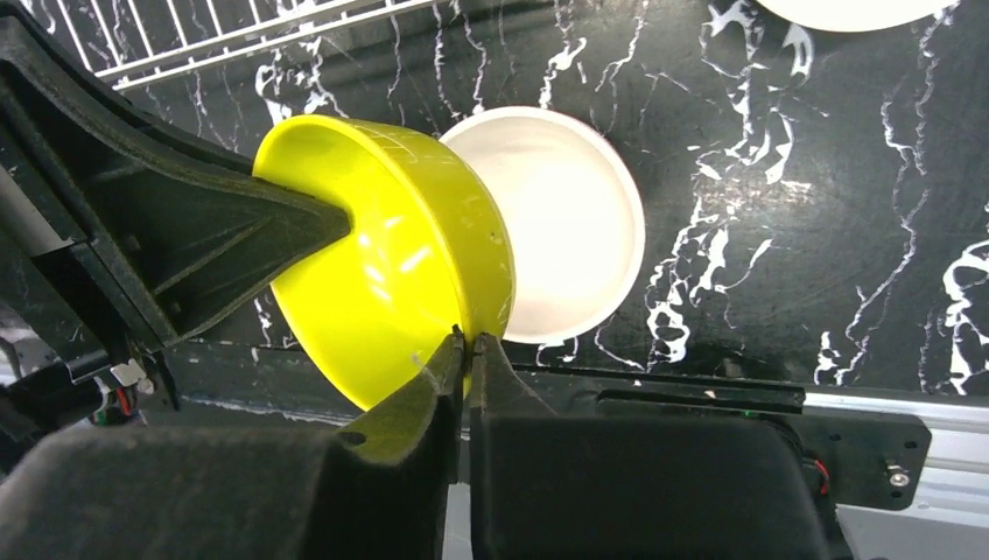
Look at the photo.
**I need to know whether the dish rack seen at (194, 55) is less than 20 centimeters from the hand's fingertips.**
no

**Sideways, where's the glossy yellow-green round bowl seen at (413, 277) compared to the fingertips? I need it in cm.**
left: 2.5

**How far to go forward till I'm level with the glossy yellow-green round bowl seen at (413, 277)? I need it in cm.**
5.5

